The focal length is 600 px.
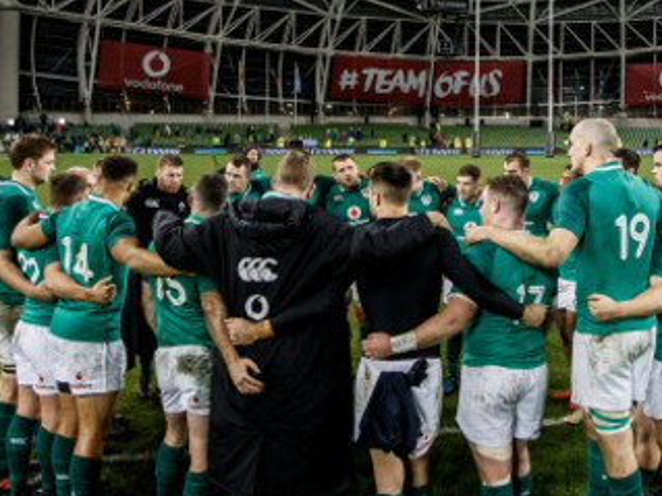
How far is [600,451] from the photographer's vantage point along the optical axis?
3.29 meters

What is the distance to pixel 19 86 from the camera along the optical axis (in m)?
45.0

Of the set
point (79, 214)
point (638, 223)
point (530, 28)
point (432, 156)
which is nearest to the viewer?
point (638, 223)

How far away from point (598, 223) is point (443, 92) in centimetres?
5449

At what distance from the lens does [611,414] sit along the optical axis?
2.98 metres

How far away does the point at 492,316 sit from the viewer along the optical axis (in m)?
3.14

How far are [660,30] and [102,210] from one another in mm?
56822

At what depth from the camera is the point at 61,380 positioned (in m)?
3.84

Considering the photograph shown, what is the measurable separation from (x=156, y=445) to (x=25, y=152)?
2.39m

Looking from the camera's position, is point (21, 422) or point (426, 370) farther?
point (21, 422)

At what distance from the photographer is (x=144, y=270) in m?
3.21

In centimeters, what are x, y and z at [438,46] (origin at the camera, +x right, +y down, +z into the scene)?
(1035, -1924, 5390)

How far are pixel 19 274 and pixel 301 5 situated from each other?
160 ft

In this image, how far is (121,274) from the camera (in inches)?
156

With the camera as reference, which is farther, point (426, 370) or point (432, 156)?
point (432, 156)

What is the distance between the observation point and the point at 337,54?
53121 millimetres

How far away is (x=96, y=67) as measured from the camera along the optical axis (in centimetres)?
4670

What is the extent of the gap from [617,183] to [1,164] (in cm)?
3103

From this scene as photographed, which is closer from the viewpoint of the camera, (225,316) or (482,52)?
(225,316)

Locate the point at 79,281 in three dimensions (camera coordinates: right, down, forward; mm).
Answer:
(-1378, 151, 3789)

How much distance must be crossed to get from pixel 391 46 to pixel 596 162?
55.5 metres

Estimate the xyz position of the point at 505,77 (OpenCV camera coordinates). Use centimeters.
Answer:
(1645, -1603, 5255)

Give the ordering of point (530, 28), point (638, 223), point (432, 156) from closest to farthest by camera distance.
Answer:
point (638, 223)
point (432, 156)
point (530, 28)
